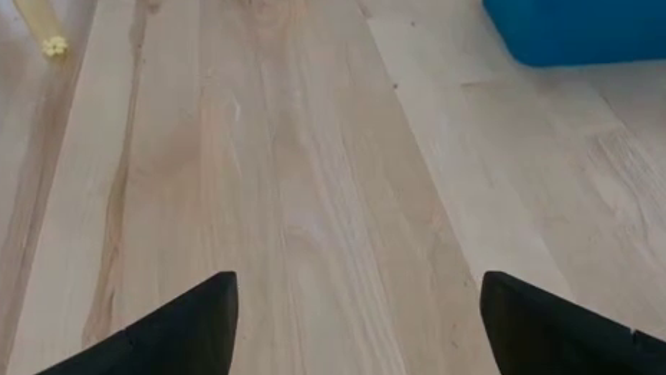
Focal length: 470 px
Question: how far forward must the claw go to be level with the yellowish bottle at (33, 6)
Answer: Around 27.6 cm

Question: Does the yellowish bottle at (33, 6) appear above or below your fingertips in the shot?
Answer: Above

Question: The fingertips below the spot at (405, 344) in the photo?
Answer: No

